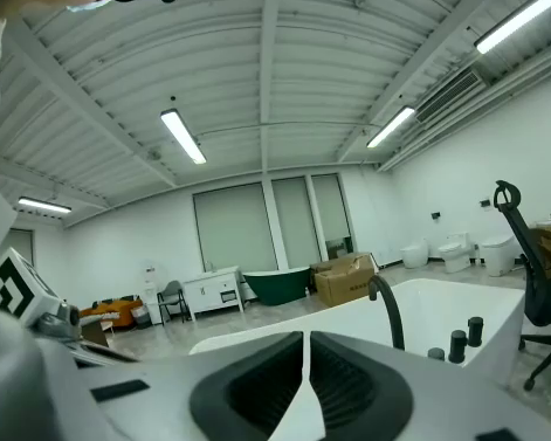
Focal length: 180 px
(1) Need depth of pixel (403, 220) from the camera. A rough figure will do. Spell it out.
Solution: Thirteen feet
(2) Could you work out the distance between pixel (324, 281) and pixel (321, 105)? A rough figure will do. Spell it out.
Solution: Eight feet
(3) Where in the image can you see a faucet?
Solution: (392, 304)
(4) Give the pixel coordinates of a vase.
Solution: Not visible
